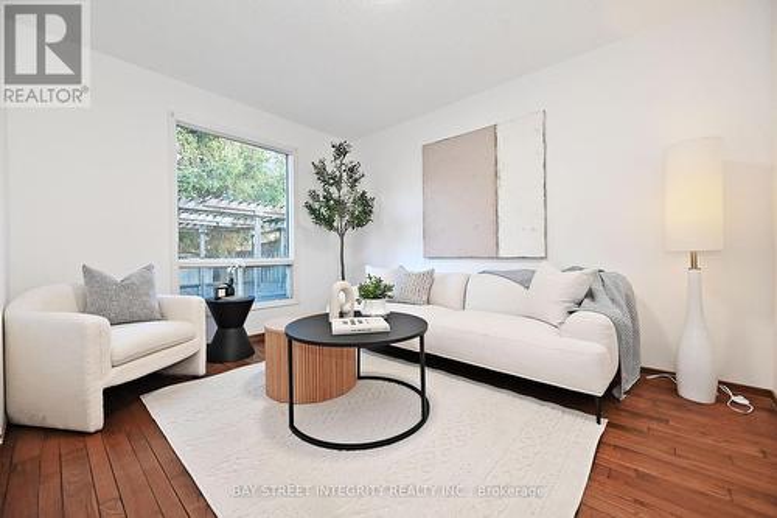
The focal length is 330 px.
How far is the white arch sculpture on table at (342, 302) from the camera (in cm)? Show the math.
Opposite edges: (344, 280), (338, 318)
Real size ≈ 24.4 cm
Size in the image = √((344 − 338)² + (318 − 280)²) = 38 px
Distance from the camera = focal length × real size ÷ size in the image = 330 × 24.4 ÷ 38 = 211.9 cm
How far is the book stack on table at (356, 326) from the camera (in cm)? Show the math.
Opposite edges: (330, 326), (388, 323)
Real size ≈ 31.7 cm
Size in the image = √((388 − 330)² + (326 − 323)²) = 58 px
Distance from the camera = focal length × real size ÷ size in the image = 330 × 31.7 ÷ 58 = 180.4 cm
